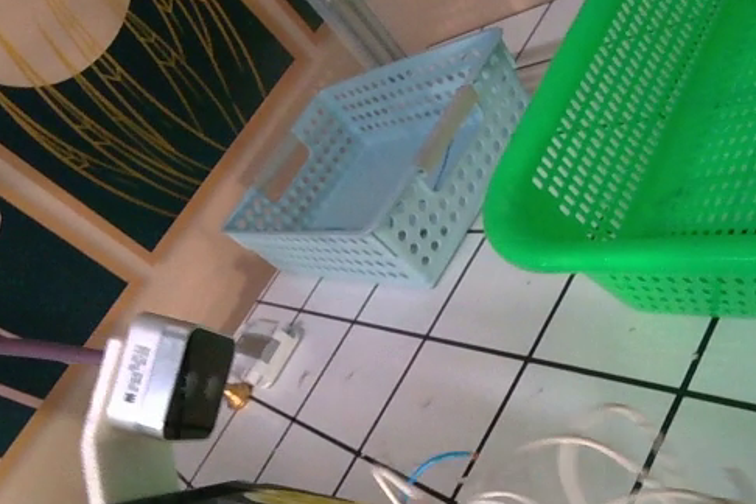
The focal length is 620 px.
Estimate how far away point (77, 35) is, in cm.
63.6
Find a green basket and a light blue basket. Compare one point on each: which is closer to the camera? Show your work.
Green basket: pixel (688, 164), depth ≈ 37.4 cm
Light blue basket: pixel (402, 143), depth ≈ 66.8 cm
Comparison: 37.4 < 66.8
Answer: green basket
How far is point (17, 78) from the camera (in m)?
0.612
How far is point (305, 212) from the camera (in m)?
0.713
